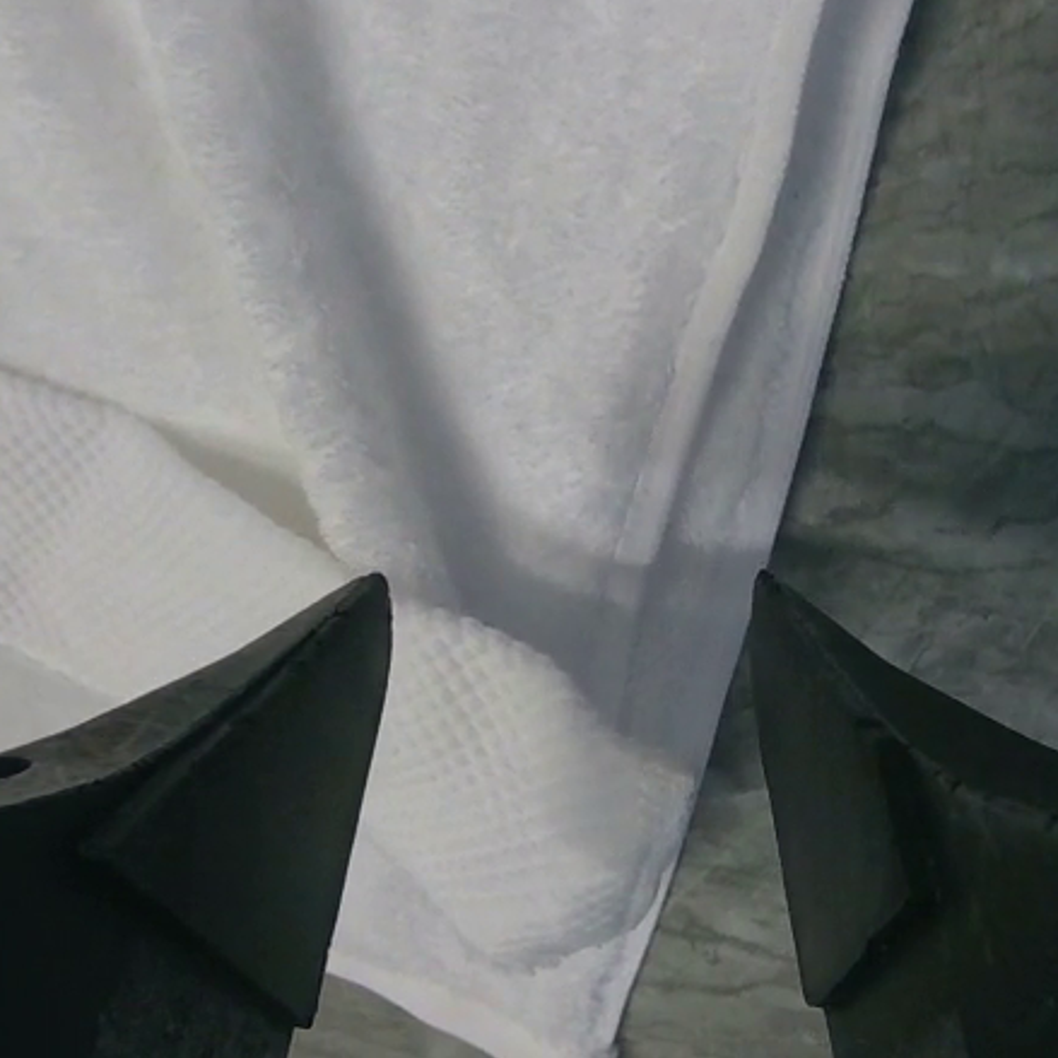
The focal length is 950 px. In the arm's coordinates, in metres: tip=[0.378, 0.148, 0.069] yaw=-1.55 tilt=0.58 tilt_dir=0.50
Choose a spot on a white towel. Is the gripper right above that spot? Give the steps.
White towel: at (365, 232)
Spot straight below the gripper: (650, 485)
Error right in the image ≈ -0.056 m
Error up in the image ≈ 0.050 m
Image right, in the arm's axes = (cos(yaw), sin(yaw)) = (cos(-1.55), sin(-1.55)) = (0.021, -1.000)
Image up, in the arm's axes = (-sin(yaw), cos(yaw)) = (1.000, 0.021)
Move = error right × image right + error up × image up = -0.056 × (0.021, -1.000) + 0.050 × (1.000, 0.021) = (0.049, 0.057) m
Goal = tip + move = (0.378, 0.148) + (0.049, 0.057) = (0.427, 0.205) m
Length of the move = √(0.049² + 0.057²) = 0.075 m
Lined up (within 0.02 m)? 0.075 ≥ 0.02, so no
